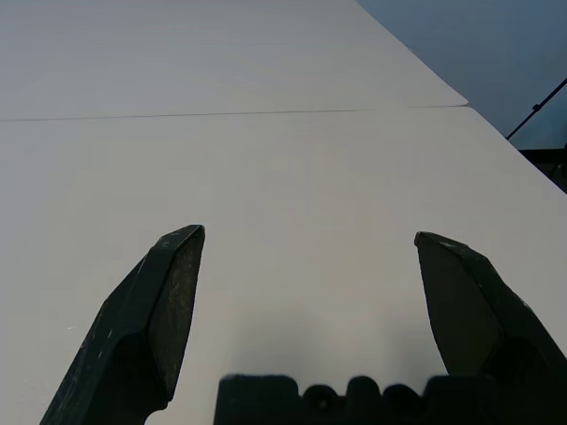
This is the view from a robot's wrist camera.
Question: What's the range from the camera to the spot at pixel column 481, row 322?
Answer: Approximately 8.5 cm.

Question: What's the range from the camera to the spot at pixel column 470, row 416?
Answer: Approximately 6.1 cm.

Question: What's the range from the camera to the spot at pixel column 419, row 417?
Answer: Approximately 6.2 cm.

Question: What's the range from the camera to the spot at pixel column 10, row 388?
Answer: Approximately 17.5 cm.

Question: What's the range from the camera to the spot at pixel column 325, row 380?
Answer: Approximately 17.6 cm.

